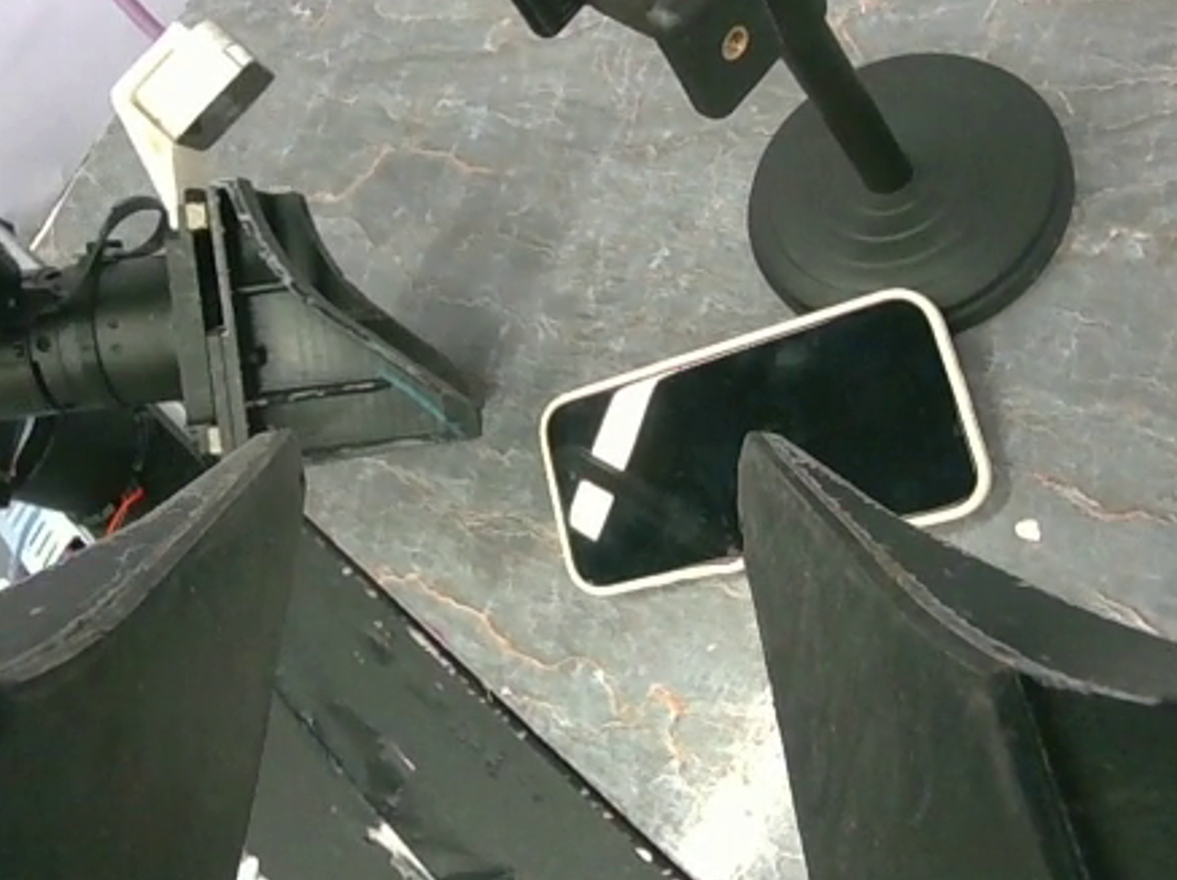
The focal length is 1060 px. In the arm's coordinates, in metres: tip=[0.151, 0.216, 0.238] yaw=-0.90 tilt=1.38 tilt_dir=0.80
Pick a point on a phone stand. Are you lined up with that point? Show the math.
Phone stand: pixel (919, 173)
Where the gripper would land if it went straight down: (928, 664)
Error right in the picture: about 0.030 m
Error up in the picture: about 0.158 m
Picture right, in the arm's axes = (cos(yaw), sin(yaw)) = (cos(-0.90), sin(-0.90)) = (0.622, -0.783)
Picture up, in the arm's axes = (-sin(yaw), cos(yaw)) = (0.783, 0.622)
Move = error right * picture right + error up * picture up = 0.030 * (0.622, -0.783) + 0.158 * (0.783, 0.622) = (0.142, 0.075) m
New position = tip + move = (0.151, 0.216) + (0.142, 0.075) = (0.293, 0.291) m
Distance to move = sqrt(0.142^2 + 0.075^2) = 0.161 m
Lined up (within 0.02 m)? 0.161 >= 0.02, so no
